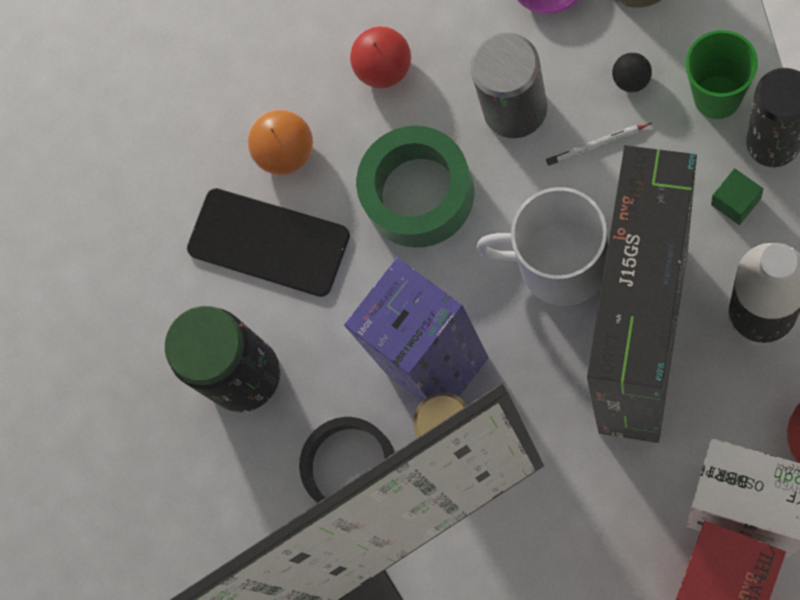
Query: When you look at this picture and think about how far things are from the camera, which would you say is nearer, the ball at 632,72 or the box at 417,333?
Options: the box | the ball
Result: the box
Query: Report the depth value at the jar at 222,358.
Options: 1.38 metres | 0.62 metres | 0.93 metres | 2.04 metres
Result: 1.38 metres
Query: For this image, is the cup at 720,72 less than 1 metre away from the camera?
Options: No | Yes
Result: No
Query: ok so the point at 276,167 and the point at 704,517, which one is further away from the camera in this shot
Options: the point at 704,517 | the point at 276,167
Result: the point at 276,167
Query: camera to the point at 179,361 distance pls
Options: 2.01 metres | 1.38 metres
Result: 1.38 metres
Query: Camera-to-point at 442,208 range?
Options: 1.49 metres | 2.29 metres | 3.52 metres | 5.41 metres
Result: 1.49 metres
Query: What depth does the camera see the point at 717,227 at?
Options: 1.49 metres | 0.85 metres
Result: 1.49 metres
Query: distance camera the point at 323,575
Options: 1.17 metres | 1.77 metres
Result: 1.17 metres
